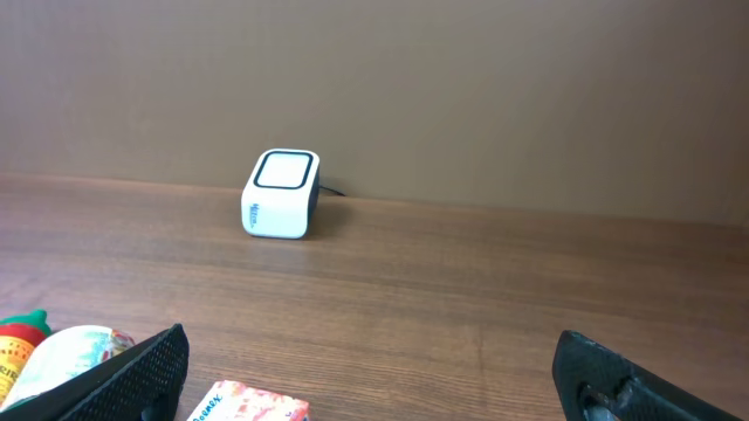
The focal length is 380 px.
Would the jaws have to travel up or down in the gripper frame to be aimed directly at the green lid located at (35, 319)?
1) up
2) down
2) down
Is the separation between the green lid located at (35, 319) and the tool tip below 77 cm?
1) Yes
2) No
1) Yes
